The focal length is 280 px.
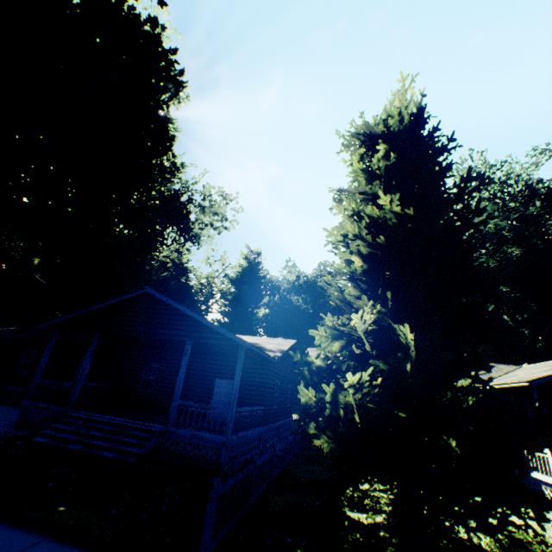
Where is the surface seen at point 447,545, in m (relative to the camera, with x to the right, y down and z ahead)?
(4.06, 6.39, 6.54)

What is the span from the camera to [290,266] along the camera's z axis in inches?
2938

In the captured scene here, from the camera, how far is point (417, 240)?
7.22 m

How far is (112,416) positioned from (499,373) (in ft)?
73.4

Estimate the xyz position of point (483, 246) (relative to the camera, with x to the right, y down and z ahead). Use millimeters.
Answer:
(5540, -795, 7371)

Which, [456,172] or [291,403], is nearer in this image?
[291,403]

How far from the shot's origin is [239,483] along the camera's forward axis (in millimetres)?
6164

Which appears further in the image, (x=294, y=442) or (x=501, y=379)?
(x=501, y=379)

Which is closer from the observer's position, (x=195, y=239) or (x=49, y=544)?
(x=49, y=544)

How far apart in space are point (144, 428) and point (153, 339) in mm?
3934

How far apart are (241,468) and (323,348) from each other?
3.29m

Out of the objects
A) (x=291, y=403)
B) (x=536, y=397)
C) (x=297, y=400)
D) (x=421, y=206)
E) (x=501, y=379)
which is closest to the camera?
(x=421, y=206)

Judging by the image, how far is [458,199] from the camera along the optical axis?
7539 millimetres

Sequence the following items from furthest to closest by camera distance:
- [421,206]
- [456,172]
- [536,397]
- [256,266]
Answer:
[256,266] → [456,172] → [536,397] → [421,206]

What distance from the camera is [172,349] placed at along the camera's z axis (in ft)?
55.5

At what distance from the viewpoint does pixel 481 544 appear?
6805 millimetres

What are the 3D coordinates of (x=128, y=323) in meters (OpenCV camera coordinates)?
(-7.10, 2.26, 13.25)

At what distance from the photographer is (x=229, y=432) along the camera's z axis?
1038 cm

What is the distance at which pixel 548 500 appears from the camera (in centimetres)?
457

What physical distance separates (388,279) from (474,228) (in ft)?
8.31

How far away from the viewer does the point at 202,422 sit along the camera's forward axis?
46.8 ft

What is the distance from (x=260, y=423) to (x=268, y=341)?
654 centimetres

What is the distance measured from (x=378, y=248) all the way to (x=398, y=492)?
510 centimetres
